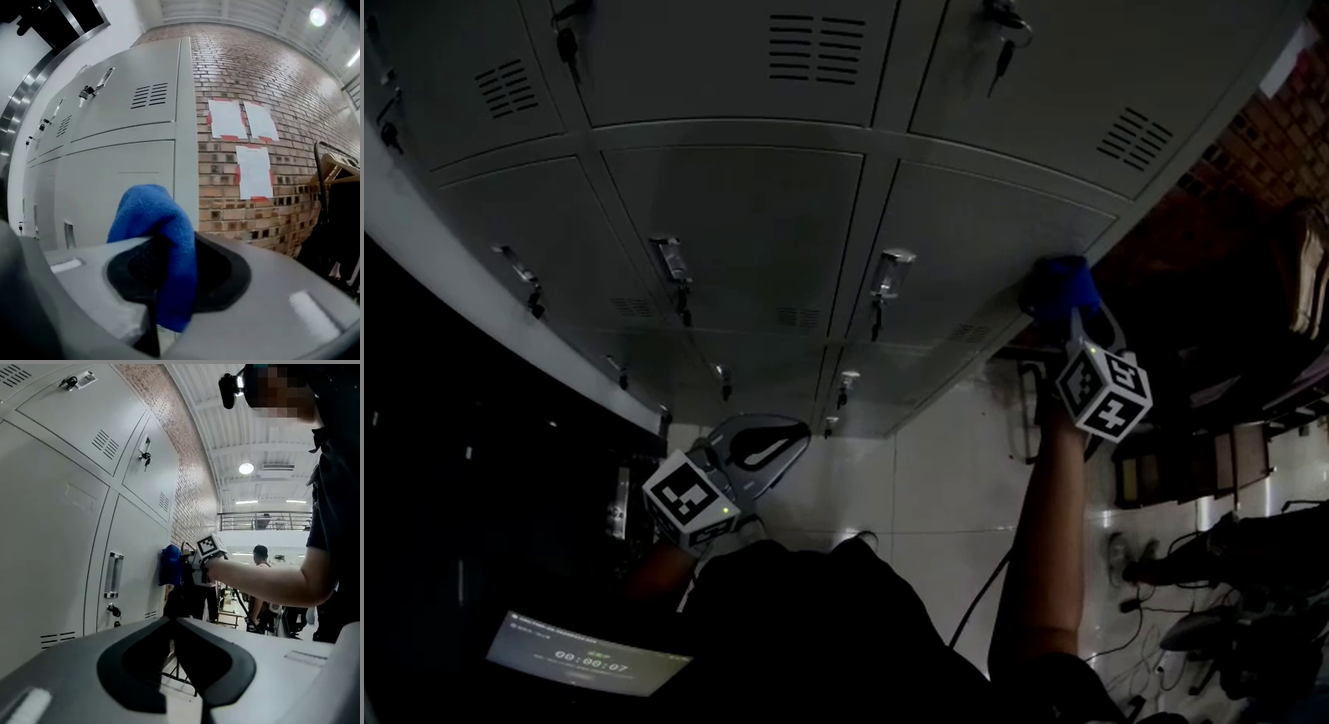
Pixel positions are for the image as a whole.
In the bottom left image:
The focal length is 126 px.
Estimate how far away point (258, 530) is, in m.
4.231
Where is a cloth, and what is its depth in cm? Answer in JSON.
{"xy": [171, 565], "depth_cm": 43.1}
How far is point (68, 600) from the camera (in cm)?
17.8
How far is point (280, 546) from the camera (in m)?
3.766
